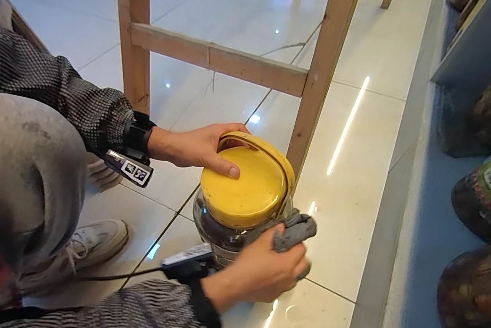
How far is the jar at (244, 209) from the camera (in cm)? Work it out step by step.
Edge pixels: (198, 234), (288, 160)
Real span ≈ 18.0 cm
Span in pixels = √((288 - 198)² + (234 - 160)²) = 117 px
Focal length ≈ 240 px
Depth = focal length · real span / span in pixels = 240 · 18.0 / 117 = 36.9 cm
